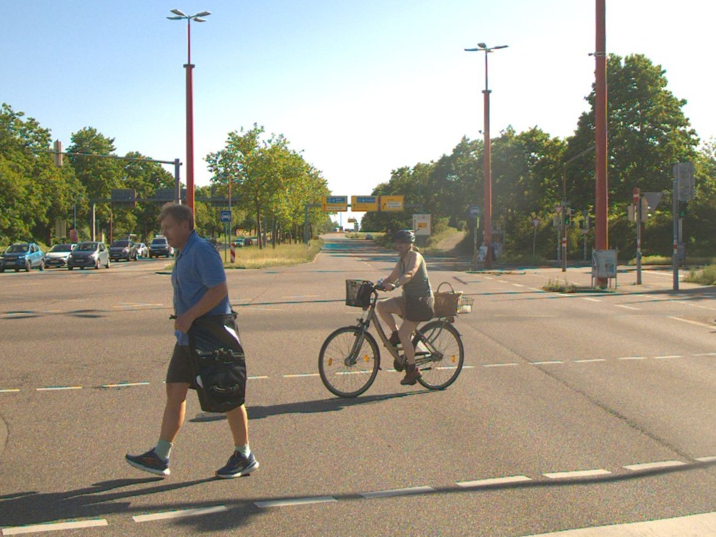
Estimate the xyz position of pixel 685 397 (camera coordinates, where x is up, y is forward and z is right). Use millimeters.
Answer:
(-1265, 9630, 3359)

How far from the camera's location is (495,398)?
957 cm

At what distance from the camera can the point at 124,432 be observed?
25.2ft

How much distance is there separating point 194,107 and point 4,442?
137 ft

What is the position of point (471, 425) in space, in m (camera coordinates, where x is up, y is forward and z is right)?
(-1.29, 8.02, 0.98)

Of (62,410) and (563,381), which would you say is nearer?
(62,410)

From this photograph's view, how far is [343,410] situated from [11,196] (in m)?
72.5

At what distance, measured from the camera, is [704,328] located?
56.6 feet

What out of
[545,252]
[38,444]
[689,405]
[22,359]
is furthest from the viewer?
[545,252]

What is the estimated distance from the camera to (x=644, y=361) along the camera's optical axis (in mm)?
12422

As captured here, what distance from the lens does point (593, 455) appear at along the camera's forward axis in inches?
273

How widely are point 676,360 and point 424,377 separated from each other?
4.70 meters

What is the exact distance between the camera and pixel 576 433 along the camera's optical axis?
791 centimetres

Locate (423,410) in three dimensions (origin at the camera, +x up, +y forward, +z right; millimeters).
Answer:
(-1289, 8865, 624)

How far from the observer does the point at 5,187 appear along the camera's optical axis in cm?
7564

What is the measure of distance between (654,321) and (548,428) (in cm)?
1151

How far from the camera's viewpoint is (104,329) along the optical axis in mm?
15979

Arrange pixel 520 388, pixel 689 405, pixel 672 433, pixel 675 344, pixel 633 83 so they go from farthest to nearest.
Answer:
pixel 633 83 > pixel 675 344 > pixel 520 388 > pixel 689 405 > pixel 672 433

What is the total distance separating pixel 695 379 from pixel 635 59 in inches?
2394

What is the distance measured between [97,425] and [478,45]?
4910 cm

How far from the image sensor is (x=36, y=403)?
29.5 feet

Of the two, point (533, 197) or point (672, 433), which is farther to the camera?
point (533, 197)

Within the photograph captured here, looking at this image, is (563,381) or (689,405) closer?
(689,405)
